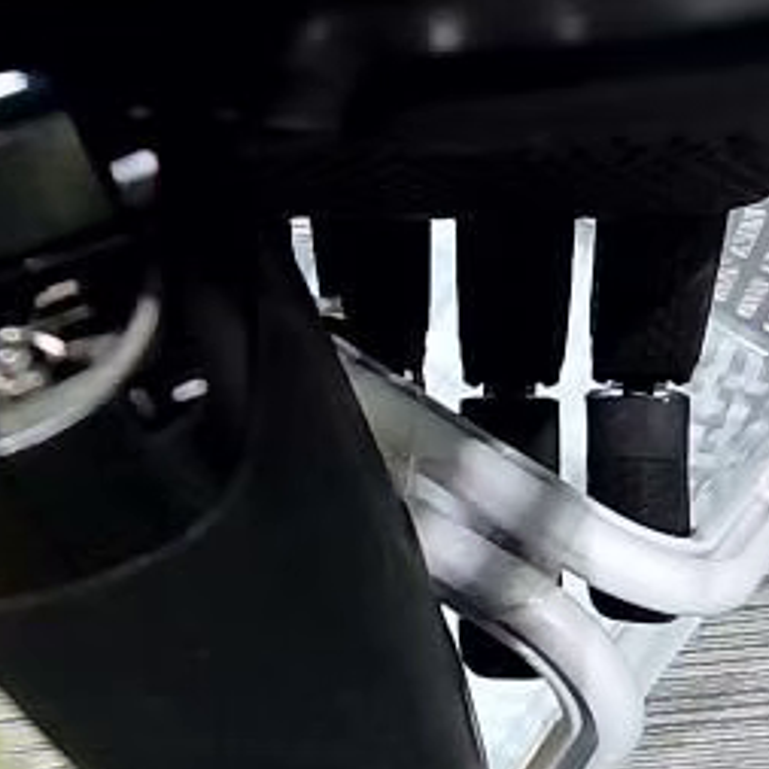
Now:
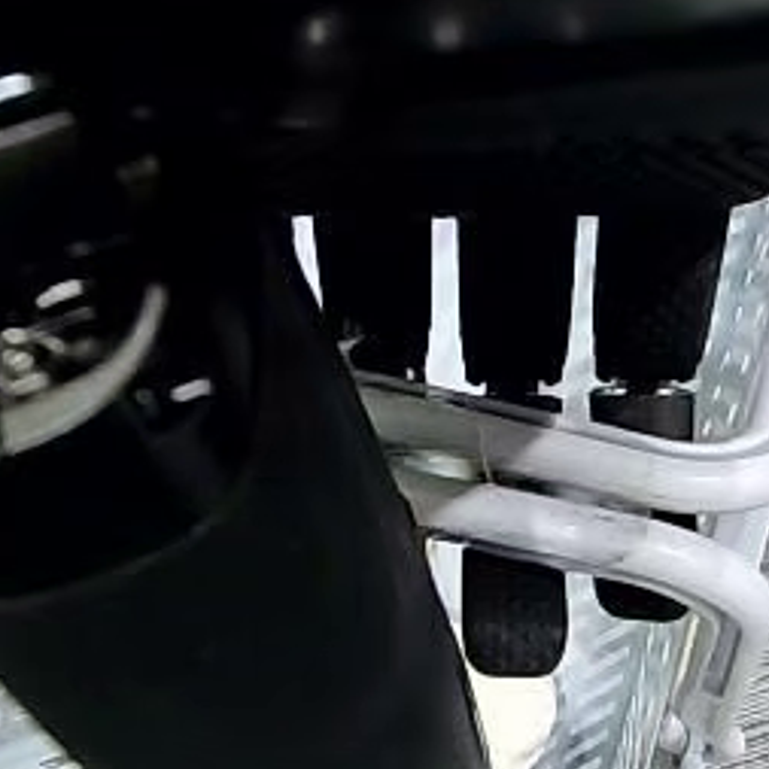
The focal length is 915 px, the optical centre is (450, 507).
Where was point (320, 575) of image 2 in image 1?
on the gripper
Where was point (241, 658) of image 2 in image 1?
on the gripper
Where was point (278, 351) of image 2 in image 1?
on the gripper
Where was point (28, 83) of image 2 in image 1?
on the gripper
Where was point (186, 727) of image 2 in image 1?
on the gripper
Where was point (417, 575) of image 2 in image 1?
on the gripper
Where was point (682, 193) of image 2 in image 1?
on the gripper
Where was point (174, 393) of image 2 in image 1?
on the gripper
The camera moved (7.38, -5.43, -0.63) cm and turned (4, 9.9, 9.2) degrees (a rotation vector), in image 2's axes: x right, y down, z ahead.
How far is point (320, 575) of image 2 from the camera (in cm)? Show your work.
Same point in image 1: it moves with the camera, so can't triangulate
Depth ≈ 6.8 cm
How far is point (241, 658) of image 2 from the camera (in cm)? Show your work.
Same point in image 1: it moves with the camera, so can't triangulate
Depth ≈ 6.7 cm
